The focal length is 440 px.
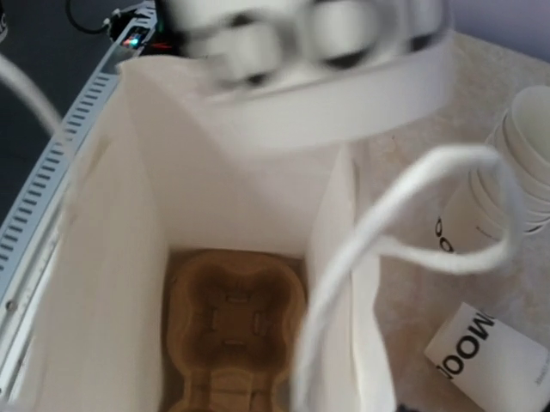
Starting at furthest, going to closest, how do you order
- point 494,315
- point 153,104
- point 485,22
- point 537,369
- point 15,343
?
point 485,22
point 494,315
point 15,343
point 537,369
point 153,104

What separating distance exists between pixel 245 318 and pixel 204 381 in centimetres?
7.0

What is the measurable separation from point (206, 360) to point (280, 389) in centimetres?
6.1

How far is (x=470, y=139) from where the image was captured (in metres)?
0.530

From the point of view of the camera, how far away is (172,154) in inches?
9.38

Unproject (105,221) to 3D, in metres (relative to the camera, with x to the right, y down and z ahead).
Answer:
(-0.077, 0.007, 0.196)

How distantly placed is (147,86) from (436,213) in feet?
1.226

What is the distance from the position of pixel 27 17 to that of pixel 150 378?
0.560m

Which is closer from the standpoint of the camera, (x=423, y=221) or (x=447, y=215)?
(x=447, y=215)

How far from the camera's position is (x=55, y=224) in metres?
0.423

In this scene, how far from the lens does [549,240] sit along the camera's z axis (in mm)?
467

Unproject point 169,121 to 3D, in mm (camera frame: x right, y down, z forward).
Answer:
(-50, -42, 213)

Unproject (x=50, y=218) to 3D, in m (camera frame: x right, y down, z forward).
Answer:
(-0.229, 0.013, 0.426)

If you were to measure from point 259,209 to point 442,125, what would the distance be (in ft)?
1.154

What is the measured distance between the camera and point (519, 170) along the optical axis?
293 mm

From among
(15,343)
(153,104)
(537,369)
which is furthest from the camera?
(15,343)

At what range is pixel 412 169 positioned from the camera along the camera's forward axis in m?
0.498

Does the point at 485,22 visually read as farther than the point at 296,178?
Yes

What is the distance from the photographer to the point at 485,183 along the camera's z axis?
1.089 ft

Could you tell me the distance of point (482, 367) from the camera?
328mm

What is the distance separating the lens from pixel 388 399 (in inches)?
4.96

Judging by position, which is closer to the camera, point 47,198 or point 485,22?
point 47,198

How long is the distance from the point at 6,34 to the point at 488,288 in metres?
0.706
